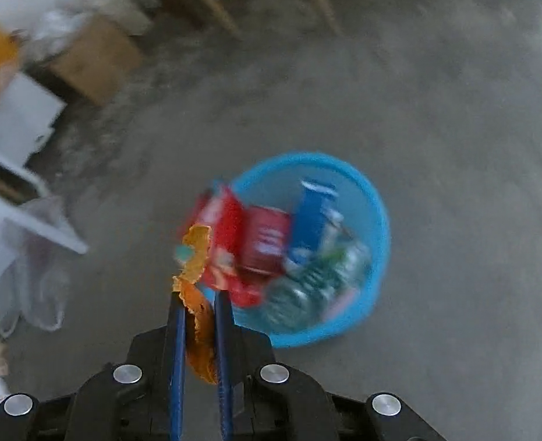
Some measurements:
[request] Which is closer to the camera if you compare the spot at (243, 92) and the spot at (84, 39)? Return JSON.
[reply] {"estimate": "spot at (243, 92)"}
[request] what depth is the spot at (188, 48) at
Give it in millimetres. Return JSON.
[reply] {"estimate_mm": 1154}
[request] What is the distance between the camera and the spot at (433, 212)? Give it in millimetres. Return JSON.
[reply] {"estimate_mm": 583}
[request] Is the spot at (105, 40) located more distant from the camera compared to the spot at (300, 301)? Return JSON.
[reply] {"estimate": true}
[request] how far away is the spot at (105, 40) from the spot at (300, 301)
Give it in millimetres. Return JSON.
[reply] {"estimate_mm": 1241}
